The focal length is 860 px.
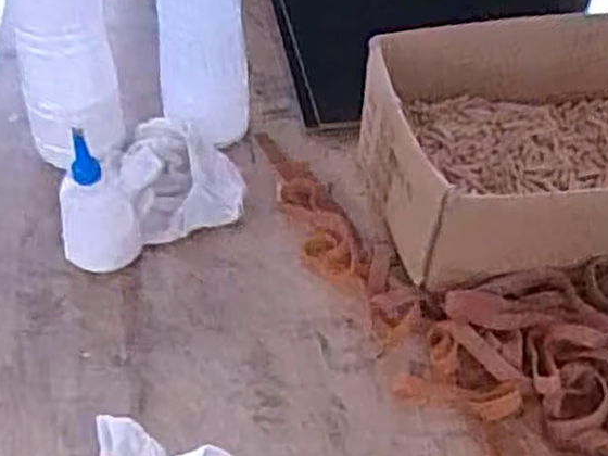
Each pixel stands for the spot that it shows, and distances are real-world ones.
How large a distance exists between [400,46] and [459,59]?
6.9 cm

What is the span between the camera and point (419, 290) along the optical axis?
0.772 m

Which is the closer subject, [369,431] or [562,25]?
[369,431]

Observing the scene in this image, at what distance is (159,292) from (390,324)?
21.6 centimetres

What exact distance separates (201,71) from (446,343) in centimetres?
40.2

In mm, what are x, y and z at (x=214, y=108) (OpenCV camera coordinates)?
(-95, -129, 949)

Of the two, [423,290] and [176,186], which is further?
[176,186]

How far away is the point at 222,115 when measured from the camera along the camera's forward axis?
3.119 ft

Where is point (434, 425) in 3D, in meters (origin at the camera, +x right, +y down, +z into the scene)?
(0.108, 0.163, 0.701)

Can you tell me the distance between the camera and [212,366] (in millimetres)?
749

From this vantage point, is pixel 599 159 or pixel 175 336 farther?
pixel 599 159

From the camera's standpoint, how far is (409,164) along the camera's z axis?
0.785 meters

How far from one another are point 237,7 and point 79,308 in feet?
1.093

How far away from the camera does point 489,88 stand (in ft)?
3.095

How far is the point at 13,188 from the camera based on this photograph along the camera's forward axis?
3.020 feet

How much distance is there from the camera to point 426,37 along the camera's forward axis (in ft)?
2.897

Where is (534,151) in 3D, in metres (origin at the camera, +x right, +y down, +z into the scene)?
(0.239, -0.080, 0.879)

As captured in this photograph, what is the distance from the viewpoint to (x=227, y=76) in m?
0.936

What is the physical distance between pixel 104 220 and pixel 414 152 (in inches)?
10.97

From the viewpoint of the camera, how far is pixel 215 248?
0.851 meters

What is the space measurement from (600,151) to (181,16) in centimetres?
46.4
